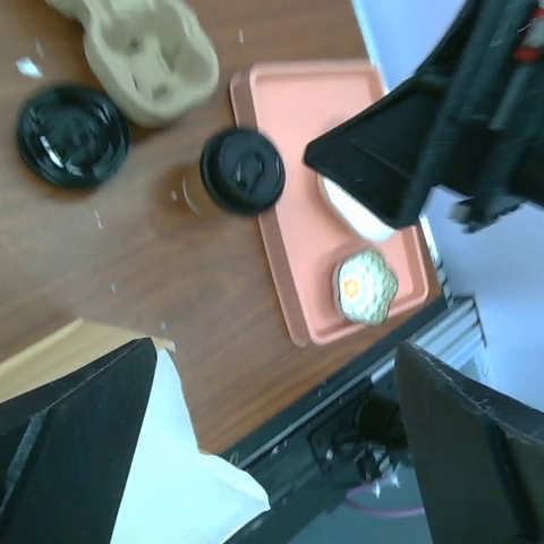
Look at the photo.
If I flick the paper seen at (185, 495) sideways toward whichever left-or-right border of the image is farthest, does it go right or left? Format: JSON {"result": "right"}
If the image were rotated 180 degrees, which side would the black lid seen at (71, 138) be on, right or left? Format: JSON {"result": "right"}
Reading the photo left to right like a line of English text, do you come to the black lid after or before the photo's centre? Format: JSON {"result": "before"}
